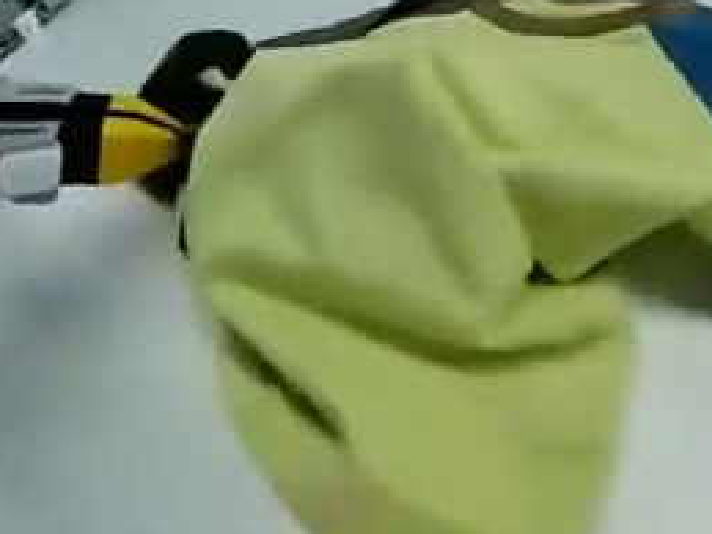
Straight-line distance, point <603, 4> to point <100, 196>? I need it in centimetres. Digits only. 33.6
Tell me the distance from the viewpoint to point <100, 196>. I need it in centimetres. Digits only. 36.5
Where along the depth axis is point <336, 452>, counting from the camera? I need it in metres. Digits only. 0.165
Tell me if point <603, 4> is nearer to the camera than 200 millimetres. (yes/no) No.
